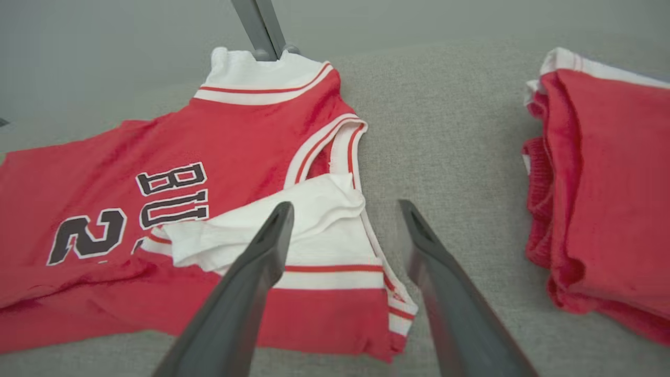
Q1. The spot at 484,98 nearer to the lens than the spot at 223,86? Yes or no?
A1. yes

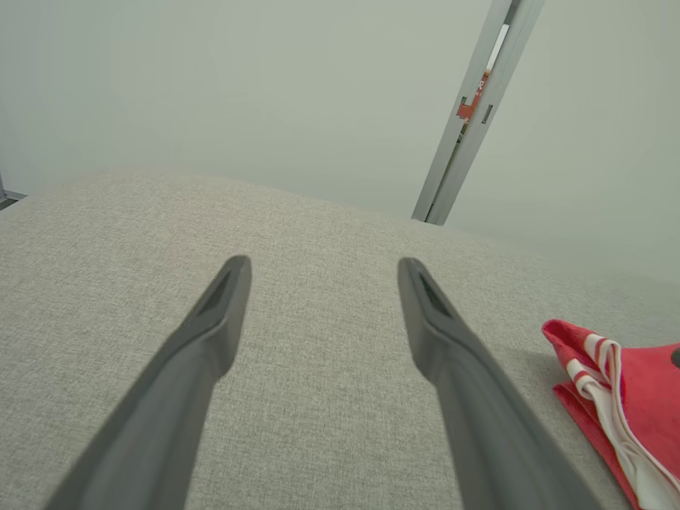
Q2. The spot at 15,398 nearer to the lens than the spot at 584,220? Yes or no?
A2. yes

